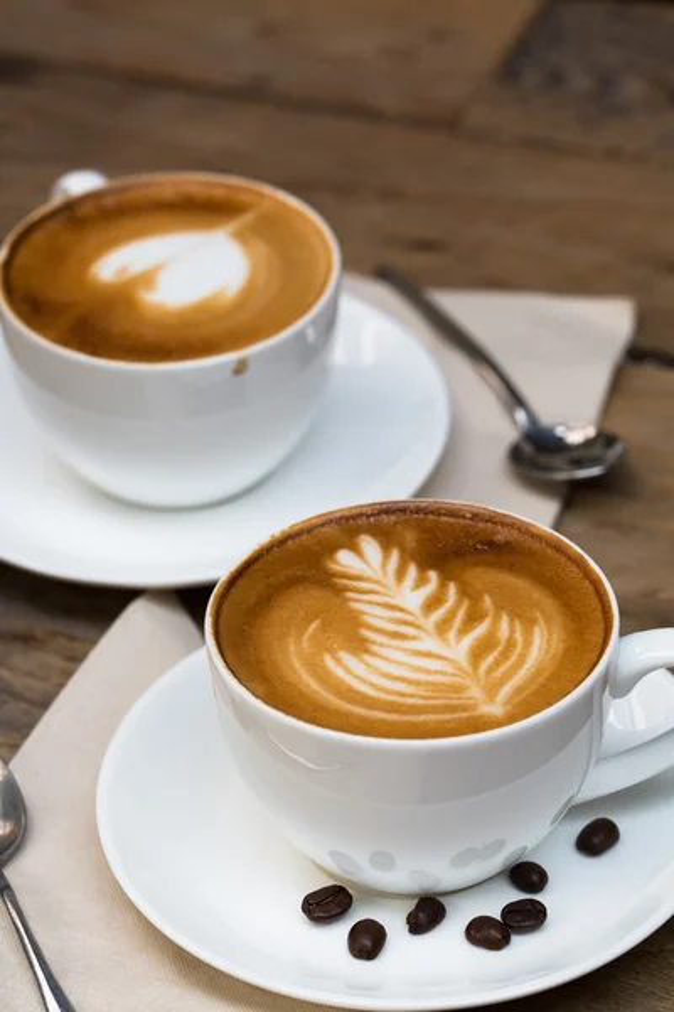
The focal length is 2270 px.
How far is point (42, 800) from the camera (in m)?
0.568
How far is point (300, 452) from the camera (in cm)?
69.1
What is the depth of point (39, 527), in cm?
66.0
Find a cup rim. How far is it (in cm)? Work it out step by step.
Location: (420, 741)
Endpoints: (211, 663), (615, 643)
Size in pixels = √((615 - 211)² + (663 - 643)²) = 404 px
Real size ≈ 9.0 cm
Distance from the camera = focal length × real size / size in pixels = 2270 × 9.0 / 404 = 50.6 cm
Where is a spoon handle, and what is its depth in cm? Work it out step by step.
Location: (464, 344)
Endpoints: (385, 263), (538, 424)
Size in pixels = √((538 - 385)² + (424 - 263)²) = 222 px
Real size ≈ 7.2 cm
Distance from the camera = focal length × real size / size in pixels = 2270 × 7.2 / 222 = 73.6 cm
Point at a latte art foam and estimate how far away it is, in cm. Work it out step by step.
Location: (413, 623)
Endpoints: (218, 629), (605, 619)
Size in pixels = √((605 - 218)² + (629 - 619)²) = 387 px
Real size ≈ 9.2 cm
Distance from the camera = focal length × real size / size in pixels = 2270 × 9.2 / 387 = 54.0 cm
